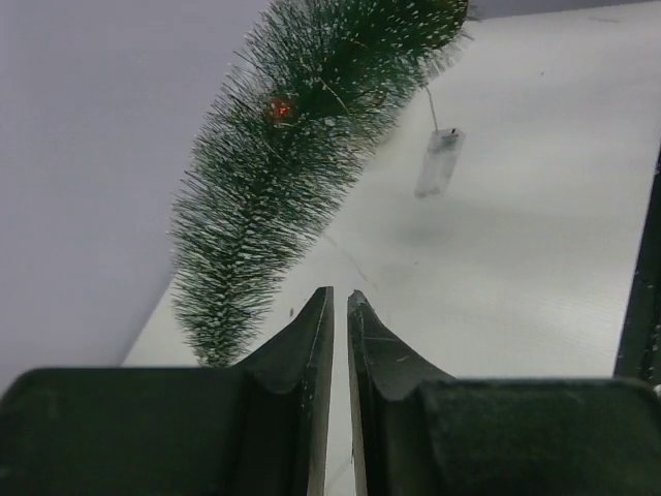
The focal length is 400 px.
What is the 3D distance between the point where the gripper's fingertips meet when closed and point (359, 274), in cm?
46.0

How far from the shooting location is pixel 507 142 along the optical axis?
2.010 ft

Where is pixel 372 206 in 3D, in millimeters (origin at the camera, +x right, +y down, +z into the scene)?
(60, -69, 658)

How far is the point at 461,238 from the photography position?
568mm

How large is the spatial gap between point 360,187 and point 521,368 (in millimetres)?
373

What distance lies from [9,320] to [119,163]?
28.0 cm

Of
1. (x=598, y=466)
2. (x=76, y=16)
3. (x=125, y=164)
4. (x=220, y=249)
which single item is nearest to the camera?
(x=598, y=466)

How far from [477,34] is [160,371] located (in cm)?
87.4

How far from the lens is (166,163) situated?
0.726 metres

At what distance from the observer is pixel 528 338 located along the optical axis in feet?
1.548

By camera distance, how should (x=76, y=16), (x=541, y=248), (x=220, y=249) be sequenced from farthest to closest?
(x=76, y=16) → (x=541, y=248) → (x=220, y=249)

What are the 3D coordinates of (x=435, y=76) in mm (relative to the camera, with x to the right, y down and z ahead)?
(184, -318, 743)

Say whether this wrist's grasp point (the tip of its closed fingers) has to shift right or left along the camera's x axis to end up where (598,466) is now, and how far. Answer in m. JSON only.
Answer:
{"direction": "right", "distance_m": 0.018}

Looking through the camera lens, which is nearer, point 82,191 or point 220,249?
point 220,249

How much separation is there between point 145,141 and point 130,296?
273 millimetres

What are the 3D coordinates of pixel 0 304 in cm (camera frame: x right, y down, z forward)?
(-47.1, 7.8, 56.0)

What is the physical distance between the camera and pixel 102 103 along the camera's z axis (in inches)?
24.34

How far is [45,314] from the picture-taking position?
2.001 feet

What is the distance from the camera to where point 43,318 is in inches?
23.94

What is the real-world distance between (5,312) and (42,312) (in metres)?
0.046

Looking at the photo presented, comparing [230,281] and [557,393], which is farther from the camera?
[230,281]

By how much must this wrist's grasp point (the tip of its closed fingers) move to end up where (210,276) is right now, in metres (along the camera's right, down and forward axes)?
(-0.067, -0.004, 0.064)

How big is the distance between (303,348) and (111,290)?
2.322 ft

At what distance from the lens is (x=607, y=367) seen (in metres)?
0.426

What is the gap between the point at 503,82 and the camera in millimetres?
672

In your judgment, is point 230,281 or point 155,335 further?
point 155,335

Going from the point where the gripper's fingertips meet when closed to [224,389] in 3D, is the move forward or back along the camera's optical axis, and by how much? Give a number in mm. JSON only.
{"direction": "back", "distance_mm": 113}
